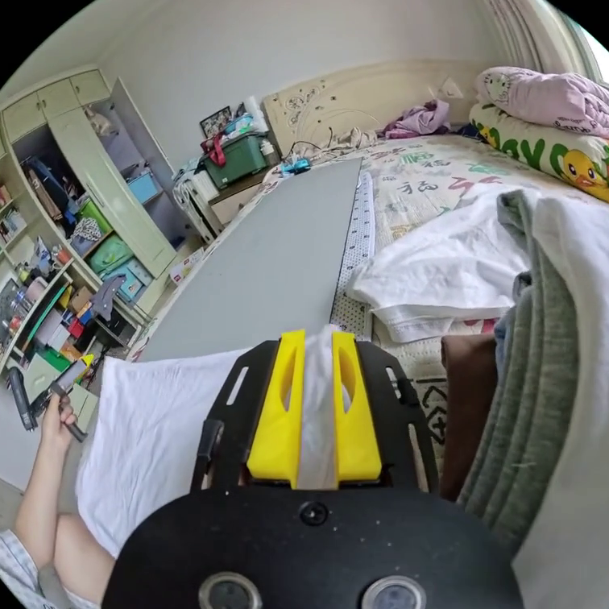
distance to the surface at (140, 268) minus distance to the surface at (396, 278) (cm): 216.7
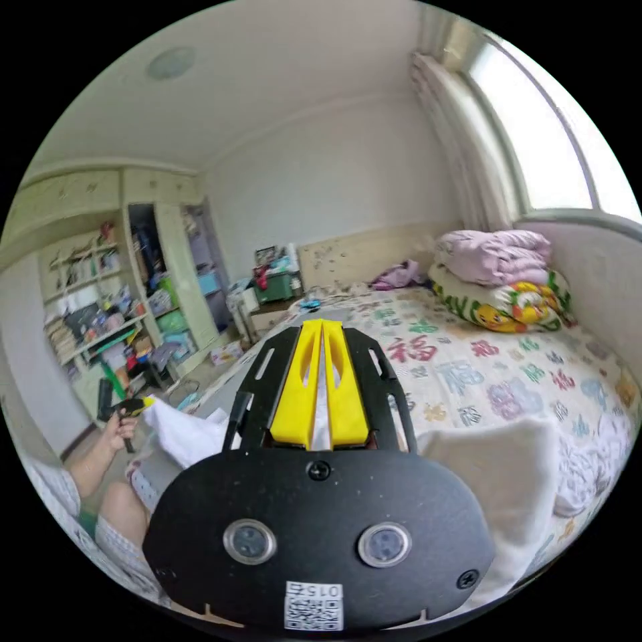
distance to the surface at (212, 186) minus distance to the surface at (447, 274) (cm): 116.5
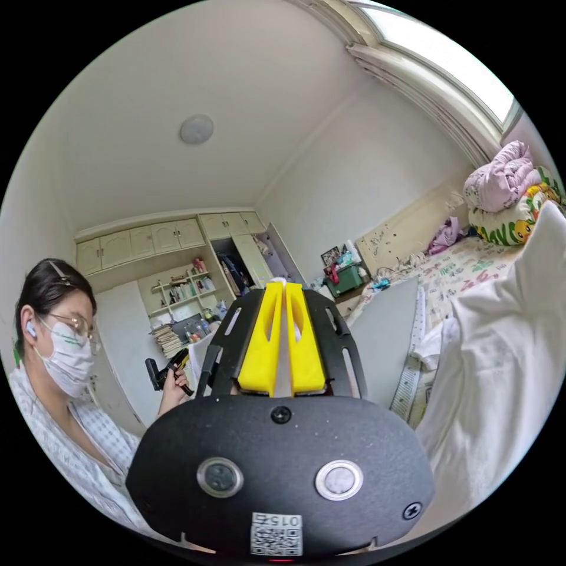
distance to the surface at (326, 181) minus distance to the surface at (387, 189) (cm): 64.4
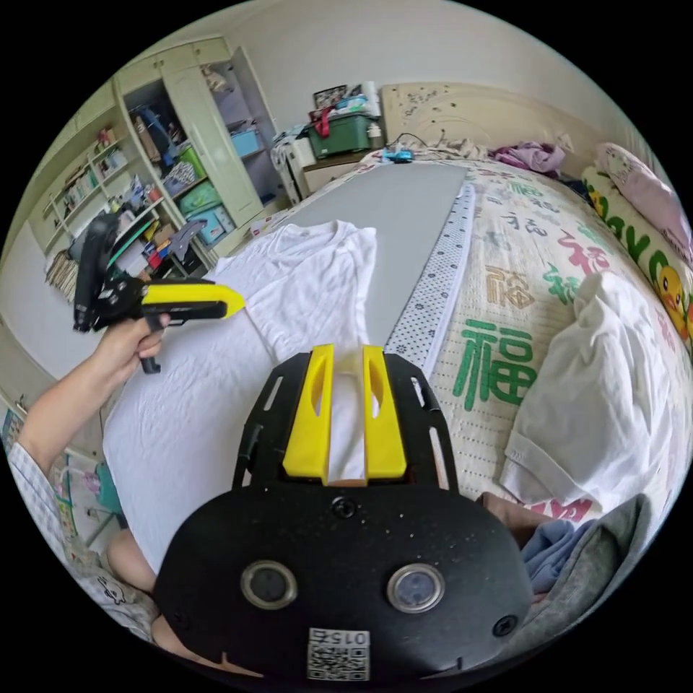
distance to the surface at (281, 243) minus distance to the surface at (455, 387) (cm): 29.3
